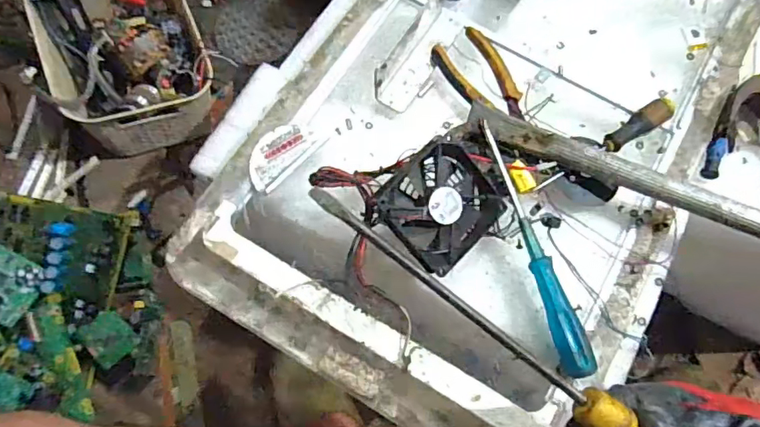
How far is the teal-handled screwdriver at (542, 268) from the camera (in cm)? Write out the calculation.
Edge pixels: (486, 126), (571, 378)
Actual size across the line of sight ~ 24.4 cm
Apparent size = sqrt((571 - 486)**2 + (378 - 126)**2) = 266 px
Focal length ~ 520 px
Depth = focal length * actual size / apparent size = 520 * 24.4 / 266 = 47.7 cm
